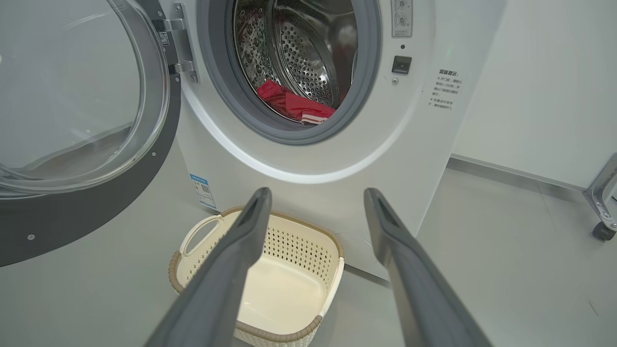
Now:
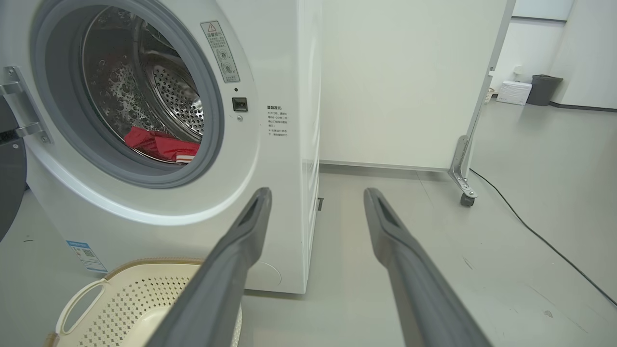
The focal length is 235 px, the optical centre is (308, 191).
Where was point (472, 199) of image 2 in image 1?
[612, 233]
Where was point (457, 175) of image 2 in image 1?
[596, 198]
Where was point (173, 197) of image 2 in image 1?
[294, 154]
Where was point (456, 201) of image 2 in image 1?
[588, 230]
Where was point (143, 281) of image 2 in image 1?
hidden
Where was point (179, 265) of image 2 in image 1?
[280, 219]
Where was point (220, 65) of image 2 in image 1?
[394, 15]
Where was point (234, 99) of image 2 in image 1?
[396, 58]
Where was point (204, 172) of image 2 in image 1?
[333, 135]
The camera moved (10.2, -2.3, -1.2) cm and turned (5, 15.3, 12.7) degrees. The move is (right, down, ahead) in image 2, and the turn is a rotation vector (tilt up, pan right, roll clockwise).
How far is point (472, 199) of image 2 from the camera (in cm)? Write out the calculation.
In image 1: (612, 233)
Lens distortion: too large to triangulate
Depth by eye ~ 86.1 cm
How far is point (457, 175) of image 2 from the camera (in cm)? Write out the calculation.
In image 1: (596, 198)
Lens distortion: too large to triangulate
Depth by eye ~ 96.8 cm
